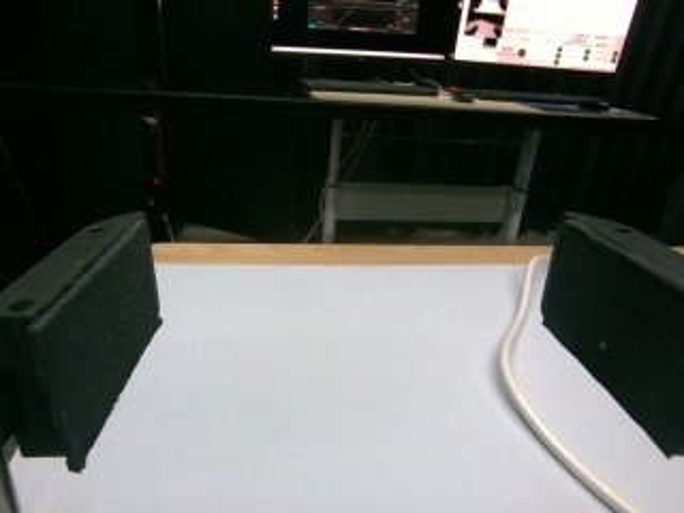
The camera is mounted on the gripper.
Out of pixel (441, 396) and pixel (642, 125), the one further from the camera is pixel (642, 125).
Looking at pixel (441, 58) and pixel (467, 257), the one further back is pixel (441, 58).
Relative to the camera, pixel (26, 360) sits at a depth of 6 centimetres.
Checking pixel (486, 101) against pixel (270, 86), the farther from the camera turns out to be pixel (270, 86).
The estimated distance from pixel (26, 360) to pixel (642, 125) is 135 centimetres.
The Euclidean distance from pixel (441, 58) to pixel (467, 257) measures 139 centimetres.
